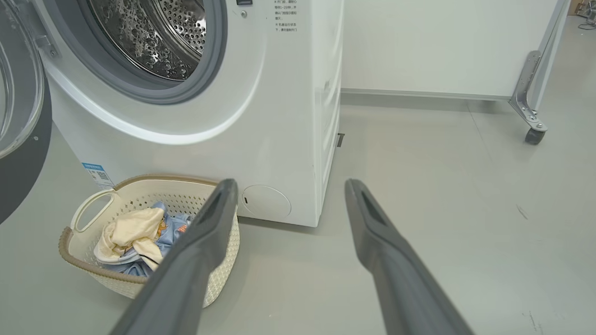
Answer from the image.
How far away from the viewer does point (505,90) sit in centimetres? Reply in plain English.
Roughly 93.5 centimetres.
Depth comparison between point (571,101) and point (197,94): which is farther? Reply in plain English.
Point (571,101).
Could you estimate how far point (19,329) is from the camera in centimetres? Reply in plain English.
The camera is 44.2 centimetres from point (19,329).
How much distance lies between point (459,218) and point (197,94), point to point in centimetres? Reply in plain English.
Straight line: 61.1 centimetres.
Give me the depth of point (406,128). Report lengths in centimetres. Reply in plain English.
It's about 95.7 centimetres away.
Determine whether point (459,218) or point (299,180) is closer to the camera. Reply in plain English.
Pretty sure it's point (299,180).
